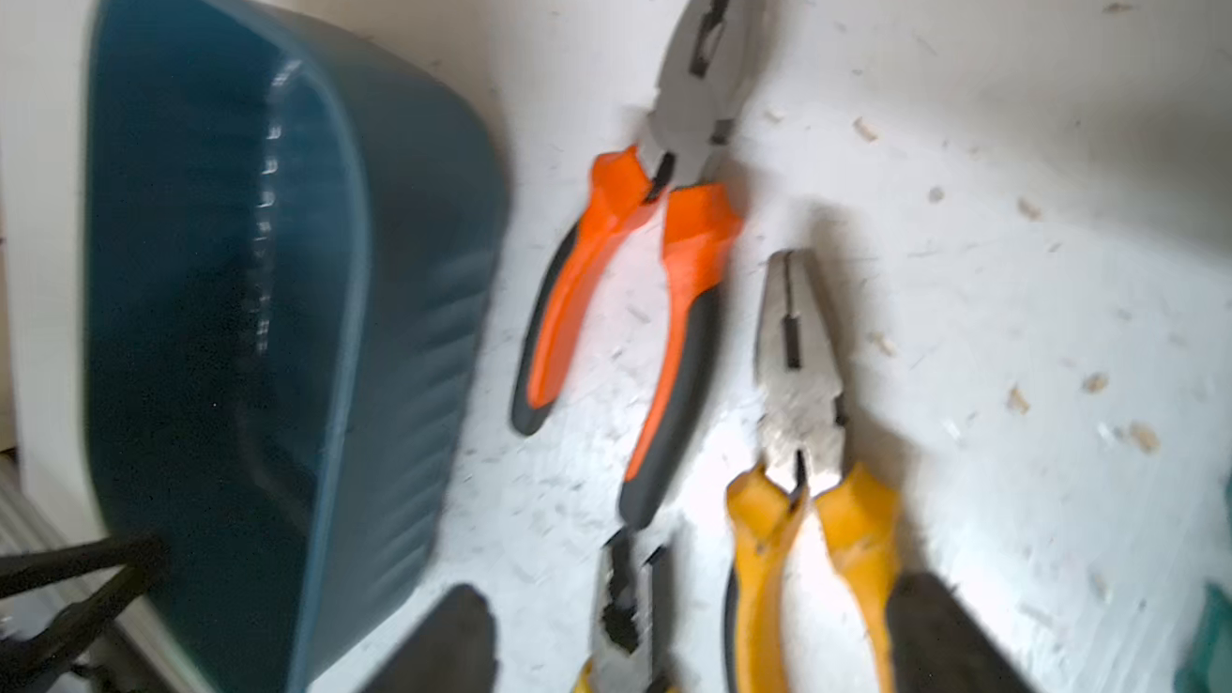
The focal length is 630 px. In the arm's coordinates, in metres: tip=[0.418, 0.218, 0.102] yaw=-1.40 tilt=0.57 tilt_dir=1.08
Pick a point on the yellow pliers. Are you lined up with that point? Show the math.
Yellow pliers: at (626, 686)
Spot straight below the gripper: (820, 436)
Error right in the picture ≈ -0.063 m
Error up in the picture ≈ -0.096 m
Picture right, in the arm's axes = (cos(yaw), sin(yaw)) = (cos(-1.40), sin(-1.40)) = (0.170, -0.985)
Picture up, in the arm's axes = (-sin(yaw), cos(yaw)) = (0.985, 0.170)
Move = error right · picture right + error up · picture up = -0.063 · (0.170, -0.985) + (-0.096) · (0.985, 0.170) = (-0.105, 0.046) m
Goal = tip + move = (0.418, 0.218) + (-0.105, 0.046) = (0.313, 0.264) m
Length of the move = √((-0.105)² + 0.046²) = 0.115 m
Lined up (within 0.02 m)? 0.115 ≥ 0.02, so no
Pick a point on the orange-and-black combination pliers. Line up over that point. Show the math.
Orange-and-black combination pliers: at (670, 162)
Spot straight below the gripper: (820, 436)
Error right in the picture ≈ -0.045 m
Error up in the picture ≈ 0.066 m
Picture right, in the arm's axes = (cos(yaw), sin(yaw)) = (cos(-1.40), sin(-1.40)) = (0.170, -0.985)
Picture up, in the arm's axes = (-sin(yaw), cos(yaw)) = (0.985, 0.170)
Move = error right · picture right + error up · picture up = -0.045 · (0.170, -0.985) + 0.066 · (0.985, 0.170) = (0.057, 0.056) m
Goal = tip + move = (0.418, 0.218) + (0.057, 0.056) = (0.475, 0.274) m
Length of the move = √(0.057² + 0.056²) = 0.080 m
Lined up before the move (within 0.02 m)? 0.080 ≥ 0.02, so no
